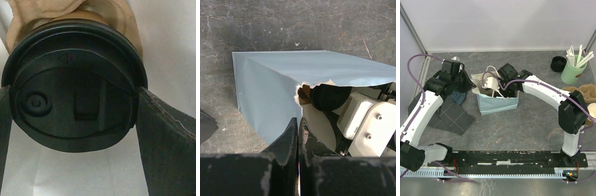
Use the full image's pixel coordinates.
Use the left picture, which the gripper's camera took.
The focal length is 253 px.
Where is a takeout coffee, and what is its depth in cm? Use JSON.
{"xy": [73, 92], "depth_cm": 13.8}
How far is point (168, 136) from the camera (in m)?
0.093
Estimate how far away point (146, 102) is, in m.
0.120
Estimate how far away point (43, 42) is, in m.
0.138
